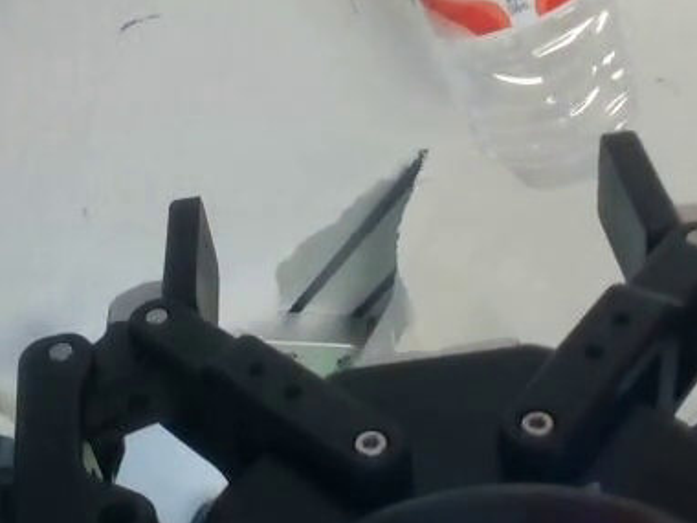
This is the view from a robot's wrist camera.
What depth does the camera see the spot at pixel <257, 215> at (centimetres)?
Approximately 53.0 centimetres

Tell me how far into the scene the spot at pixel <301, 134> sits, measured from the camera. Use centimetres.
Approximately 48.2 centimetres

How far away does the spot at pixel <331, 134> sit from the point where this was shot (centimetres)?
Approximately 48.6 centimetres

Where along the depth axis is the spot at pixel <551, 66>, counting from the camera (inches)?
Approximately 14.4 inches

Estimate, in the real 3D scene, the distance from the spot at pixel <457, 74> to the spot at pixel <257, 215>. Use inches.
Approximately 7.2 inches

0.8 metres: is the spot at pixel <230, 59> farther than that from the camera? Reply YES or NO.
NO

